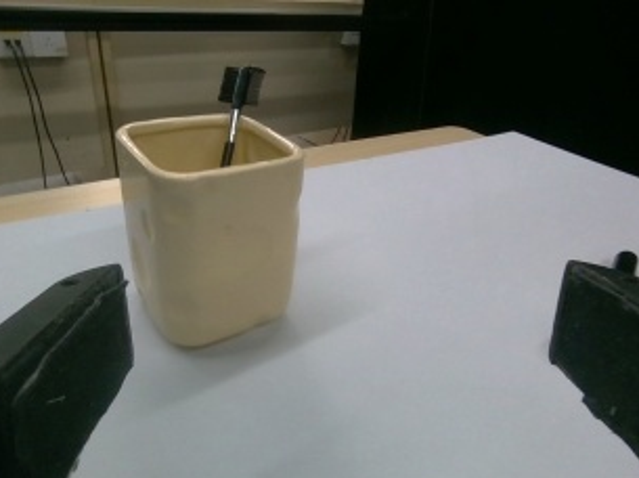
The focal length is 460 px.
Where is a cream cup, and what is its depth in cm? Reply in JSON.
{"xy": [210, 229], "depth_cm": 21.5}
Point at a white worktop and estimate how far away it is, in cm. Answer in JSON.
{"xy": [438, 305], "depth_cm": 31.2}
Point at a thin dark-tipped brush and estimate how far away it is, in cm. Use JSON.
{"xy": [233, 107], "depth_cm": 27.2}
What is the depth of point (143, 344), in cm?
25.9
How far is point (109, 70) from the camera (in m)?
1.324
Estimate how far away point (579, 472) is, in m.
0.213
